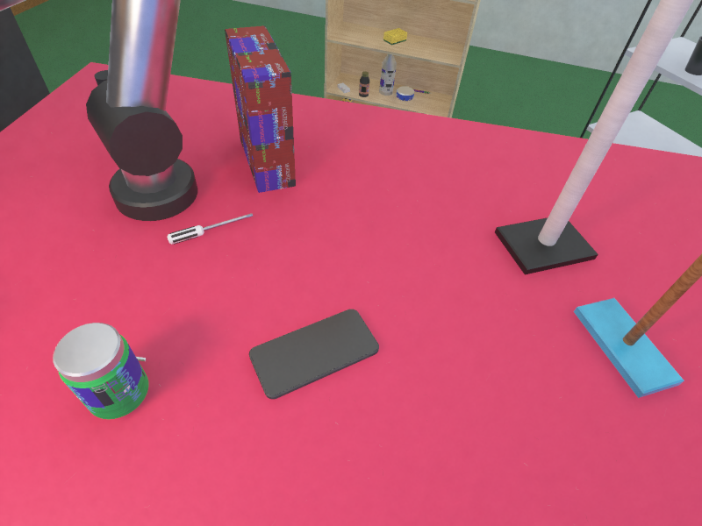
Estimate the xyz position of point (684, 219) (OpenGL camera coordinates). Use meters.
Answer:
(0.548, 0.071, -0.751)

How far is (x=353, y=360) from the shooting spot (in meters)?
0.53

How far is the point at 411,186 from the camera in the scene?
0.77m

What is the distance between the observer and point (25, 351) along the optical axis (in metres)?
0.53

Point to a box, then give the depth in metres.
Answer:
[262,106], 0.627 metres

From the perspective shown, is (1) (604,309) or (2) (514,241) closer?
(1) (604,309)

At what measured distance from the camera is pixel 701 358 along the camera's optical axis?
0.57m

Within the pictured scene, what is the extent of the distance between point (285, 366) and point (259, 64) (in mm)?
400

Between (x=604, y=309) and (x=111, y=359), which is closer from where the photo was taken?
(x=111, y=359)

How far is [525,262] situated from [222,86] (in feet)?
2.30

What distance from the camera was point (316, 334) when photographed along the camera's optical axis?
21.85 inches

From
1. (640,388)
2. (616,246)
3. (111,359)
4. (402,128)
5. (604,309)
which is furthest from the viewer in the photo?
(402,128)

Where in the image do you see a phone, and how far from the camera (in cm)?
(312,352), 53.8 cm

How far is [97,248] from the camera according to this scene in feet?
2.09

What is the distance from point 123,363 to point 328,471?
0.747 ft

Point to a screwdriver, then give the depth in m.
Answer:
(197, 231), 0.652 m

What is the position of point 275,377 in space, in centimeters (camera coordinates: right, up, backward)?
(-8.6, -12.9, -51.4)

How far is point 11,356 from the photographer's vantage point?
20.54 inches

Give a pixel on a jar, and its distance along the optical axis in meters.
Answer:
[101,370], 0.417 meters

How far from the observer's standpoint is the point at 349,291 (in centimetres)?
61.2

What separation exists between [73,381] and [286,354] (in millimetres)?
213
